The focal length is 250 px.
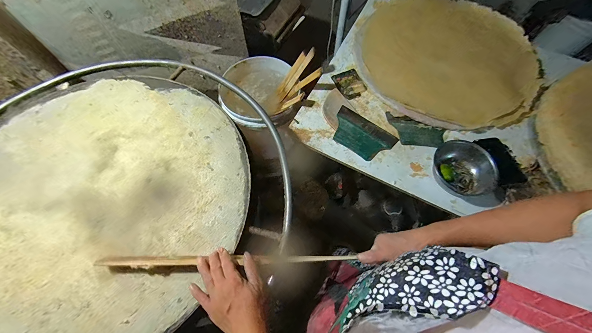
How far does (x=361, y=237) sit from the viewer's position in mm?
1197

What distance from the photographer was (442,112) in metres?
0.84

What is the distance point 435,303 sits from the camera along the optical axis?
207 millimetres

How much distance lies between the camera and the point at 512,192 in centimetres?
68.6

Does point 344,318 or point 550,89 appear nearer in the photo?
point 344,318

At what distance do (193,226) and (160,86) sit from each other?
39.1cm

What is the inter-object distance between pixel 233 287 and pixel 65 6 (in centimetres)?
90.6

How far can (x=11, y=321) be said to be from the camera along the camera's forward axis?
1.380ft

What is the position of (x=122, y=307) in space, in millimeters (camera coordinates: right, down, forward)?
(-305, 248, 439)

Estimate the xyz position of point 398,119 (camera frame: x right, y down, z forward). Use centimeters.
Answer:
(33.3, -15.2, 80.9)

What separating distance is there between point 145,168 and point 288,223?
13.17 inches

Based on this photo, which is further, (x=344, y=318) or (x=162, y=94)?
(x=162, y=94)

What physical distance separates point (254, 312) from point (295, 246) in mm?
696

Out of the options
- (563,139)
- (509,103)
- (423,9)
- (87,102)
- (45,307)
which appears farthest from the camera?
(423,9)

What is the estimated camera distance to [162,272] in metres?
0.46

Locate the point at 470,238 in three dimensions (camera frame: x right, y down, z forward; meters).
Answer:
(0.268, 0.111, 0.383)

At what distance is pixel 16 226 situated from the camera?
1.609 feet

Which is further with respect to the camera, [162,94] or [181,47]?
[181,47]

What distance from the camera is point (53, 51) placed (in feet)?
2.58

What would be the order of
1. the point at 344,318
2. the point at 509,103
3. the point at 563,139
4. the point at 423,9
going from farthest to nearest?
1. the point at 423,9
2. the point at 509,103
3. the point at 563,139
4. the point at 344,318

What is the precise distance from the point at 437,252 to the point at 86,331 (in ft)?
1.83

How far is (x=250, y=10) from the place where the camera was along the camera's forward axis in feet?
4.19

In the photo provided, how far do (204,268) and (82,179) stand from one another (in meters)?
0.35
